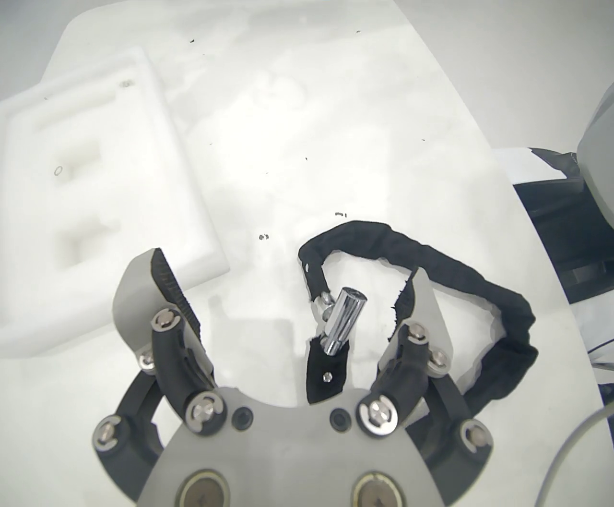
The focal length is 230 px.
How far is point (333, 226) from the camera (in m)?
0.228
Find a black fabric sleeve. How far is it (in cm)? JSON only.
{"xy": [480, 281], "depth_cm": 19.3}
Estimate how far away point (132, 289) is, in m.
0.087
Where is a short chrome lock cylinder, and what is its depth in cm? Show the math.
Pixel: (343, 318)
Edges: (329, 316), (352, 327)
Size in the image = √((352 − 329)² + (327 − 316)²) = 25 px
Actual size ≈ 1.7 cm
Distance = focal length × actual size ÷ size in the image = 230 × 1.7 ÷ 25 = 15.6 cm
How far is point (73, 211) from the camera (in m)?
0.195
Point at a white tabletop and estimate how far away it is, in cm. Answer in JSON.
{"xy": [336, 121], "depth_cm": 27.6}
